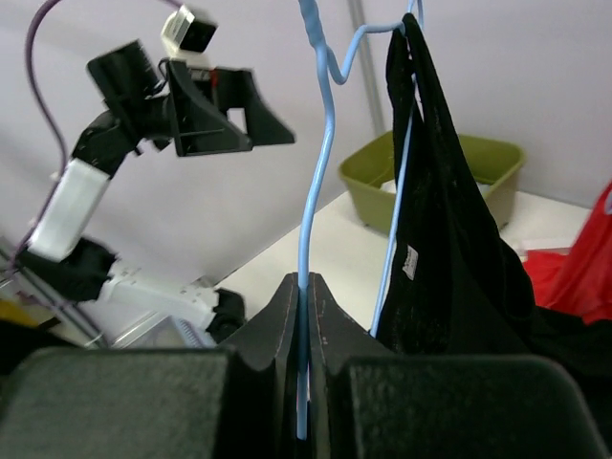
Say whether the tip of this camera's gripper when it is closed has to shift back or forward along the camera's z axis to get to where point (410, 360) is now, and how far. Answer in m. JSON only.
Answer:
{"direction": "back", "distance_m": 0.116}

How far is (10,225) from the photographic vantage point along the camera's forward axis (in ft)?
2.35

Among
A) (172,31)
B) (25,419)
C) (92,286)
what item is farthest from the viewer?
(92,286)

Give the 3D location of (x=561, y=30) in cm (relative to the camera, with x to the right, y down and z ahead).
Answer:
(48.2, -38.7, 70.0)

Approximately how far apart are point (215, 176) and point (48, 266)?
0.47 metres

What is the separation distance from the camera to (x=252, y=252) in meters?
1.12

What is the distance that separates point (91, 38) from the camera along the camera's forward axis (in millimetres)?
694

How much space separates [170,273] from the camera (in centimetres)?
98.0

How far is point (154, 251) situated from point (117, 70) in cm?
57.2

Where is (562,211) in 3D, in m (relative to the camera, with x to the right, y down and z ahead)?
(0.578, -0.051, 0.835)

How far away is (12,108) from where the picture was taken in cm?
66.0

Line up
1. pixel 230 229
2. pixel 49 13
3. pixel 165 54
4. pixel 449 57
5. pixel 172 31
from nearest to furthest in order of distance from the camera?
1. pixel 172 31
2. pixel 49 13
3. pixel 165 54
4. pixel 449 57
5. pixel 230 229

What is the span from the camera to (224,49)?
2.820ft

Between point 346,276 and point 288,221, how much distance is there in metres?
0.35

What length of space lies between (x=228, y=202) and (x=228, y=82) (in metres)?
0.56

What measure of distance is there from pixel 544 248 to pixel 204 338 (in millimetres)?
755

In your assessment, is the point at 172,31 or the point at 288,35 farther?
the point at 288,35

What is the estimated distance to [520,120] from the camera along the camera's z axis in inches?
33.86

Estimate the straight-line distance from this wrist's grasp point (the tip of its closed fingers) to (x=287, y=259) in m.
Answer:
0.85

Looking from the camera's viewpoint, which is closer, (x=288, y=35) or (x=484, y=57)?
(x=484, y=57)

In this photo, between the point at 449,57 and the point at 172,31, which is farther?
the point at 449,57

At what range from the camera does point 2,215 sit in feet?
2.31

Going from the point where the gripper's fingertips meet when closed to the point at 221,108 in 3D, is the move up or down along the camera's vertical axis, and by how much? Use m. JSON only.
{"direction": "up", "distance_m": 0.173}

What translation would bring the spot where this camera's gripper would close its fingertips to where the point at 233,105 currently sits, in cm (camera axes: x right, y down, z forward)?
(-9.3, -18.3, 33.0)

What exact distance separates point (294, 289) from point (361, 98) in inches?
44.92

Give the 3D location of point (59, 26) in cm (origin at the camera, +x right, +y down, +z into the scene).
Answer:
(-44.3, -37.2, 66.1)

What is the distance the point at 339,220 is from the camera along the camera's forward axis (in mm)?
1056
